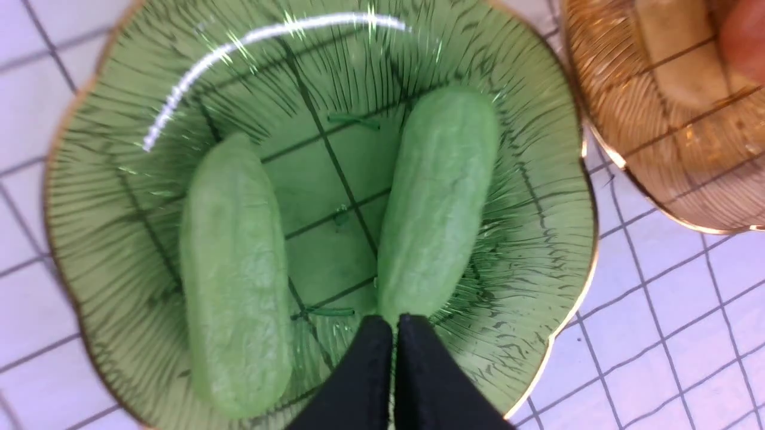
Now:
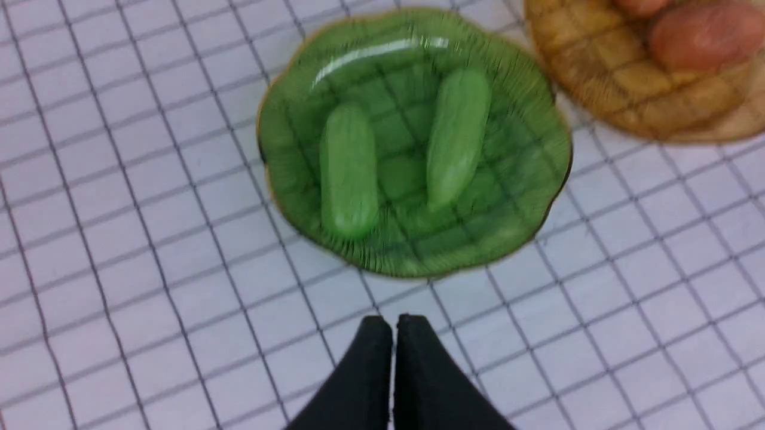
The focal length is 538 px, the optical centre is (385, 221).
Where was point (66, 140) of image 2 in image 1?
out of view
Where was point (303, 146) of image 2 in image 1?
[151, 206]
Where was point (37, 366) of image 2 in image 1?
out of view
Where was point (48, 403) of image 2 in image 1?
out of view
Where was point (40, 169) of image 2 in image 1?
out of view
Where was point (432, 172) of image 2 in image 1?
[387, 272]
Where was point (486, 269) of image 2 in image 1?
hidden
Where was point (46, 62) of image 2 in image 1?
out of view
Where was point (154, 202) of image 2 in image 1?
out of view
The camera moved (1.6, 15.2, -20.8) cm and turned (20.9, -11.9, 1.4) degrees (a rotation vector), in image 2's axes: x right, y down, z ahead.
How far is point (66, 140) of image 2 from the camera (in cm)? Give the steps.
Match in image 1: out of view, so can't triangulate
Estimated depth ≈ 46.5 cm
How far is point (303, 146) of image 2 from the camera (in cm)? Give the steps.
Match in image 1: (151, 206)
Lens distortion: small
Without the rotation = (151, 206) rotated by (-20.9, 11.9, -1.4) degrees = (268, 409)
Shift in y = 409 - 146 = 263 px
Pixels from centre = 409 - 221 = 188 px
Depth = (focal length · move down - pixels from centre · move ahead) / shift = (538 · 15.2 - 188 · (-20.8)) / 263 = (8177.6 - (-3910.4)) / 263 = 12088 / 263 = 46.0 cm
